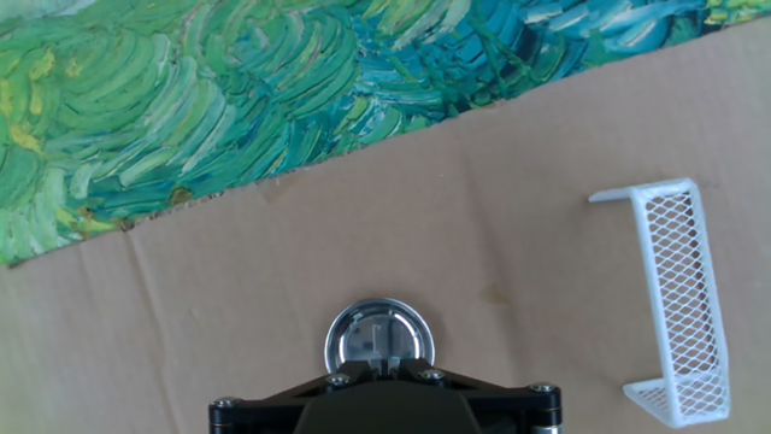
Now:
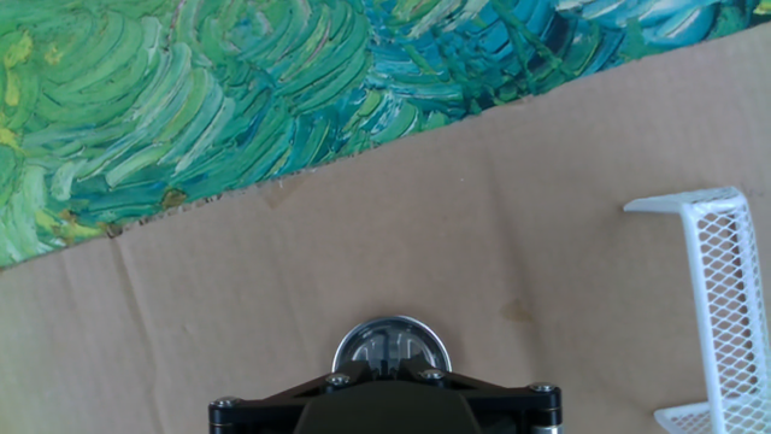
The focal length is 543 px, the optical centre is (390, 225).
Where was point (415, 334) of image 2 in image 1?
[400, 315]
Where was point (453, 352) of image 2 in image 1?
[436, 332]
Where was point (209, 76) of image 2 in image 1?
[212, 86]
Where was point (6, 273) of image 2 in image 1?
[28, 264]
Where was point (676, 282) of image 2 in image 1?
[638, 267]
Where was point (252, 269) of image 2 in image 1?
[252, 259]
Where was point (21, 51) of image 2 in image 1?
[44, 66]
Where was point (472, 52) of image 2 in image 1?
[450, 62]
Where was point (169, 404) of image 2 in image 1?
[176, 384]
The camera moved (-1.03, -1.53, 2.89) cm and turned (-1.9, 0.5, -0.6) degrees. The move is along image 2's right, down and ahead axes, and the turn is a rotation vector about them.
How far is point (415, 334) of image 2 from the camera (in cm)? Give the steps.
Match in image 1: (400, 315)
Lens distortion: small
Without the rotation = (400, 315) rotated by (1.9, -0.5, 0.6) degrees = (394, 297)
Shift in y = 297 − 334 = -37 px
Pixels from centre = 297 − 225 = 72 px
Depth = (focal length × move down − pixels from centre × move ahead) / shift = (543 × (-1.53) − 72 × 2.89) / (-37) = (-830.79 − 208.08) / (-37) = -1038.87 / (-37) = 28.1 cm
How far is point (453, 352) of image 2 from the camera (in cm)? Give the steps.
Match in image 1: (436, 332)
Lens distortion: small
Without the rotation = (436, 332) rotated by (1.9, -0.5, 0.6) degrees = (430, 314)
Shift in y = 314 − 352 = -38 px
Pixels from centre = 314 − 225 = 89 px
Depth = (focal length × move down − pixels from centre × move ahead) / shift = (543 × (-1.53) − 89 × 2.89) / (-38) = (-830.79 − 257.21) / (-38) = -1088 / (-38) = 28.6 cm
